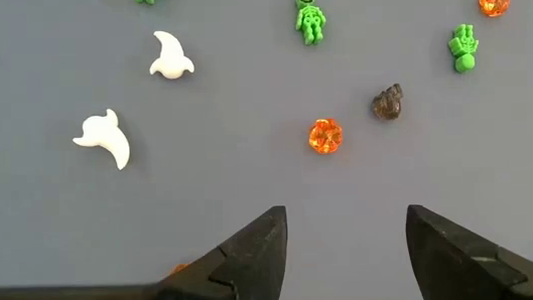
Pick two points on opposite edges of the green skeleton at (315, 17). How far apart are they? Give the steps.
Real size ~ 1.9 cm
Edges: (298, 17), (326, 18)
Apparent size = sqrt((326 - 298)**2 + (18 - 17)**2) = 28 px
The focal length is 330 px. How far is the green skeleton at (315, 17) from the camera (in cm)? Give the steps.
Depth = focal length * real size / apparent size = 330 * 1.9 / 28 = 22.4 cm
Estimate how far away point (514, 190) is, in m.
0.263
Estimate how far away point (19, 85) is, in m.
0.180
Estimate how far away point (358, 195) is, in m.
0.229
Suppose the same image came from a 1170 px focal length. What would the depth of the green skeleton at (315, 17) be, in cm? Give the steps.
Depth = focal length * real size / apparent size = 1170 * 1.9 / 28 = 79.4 cm
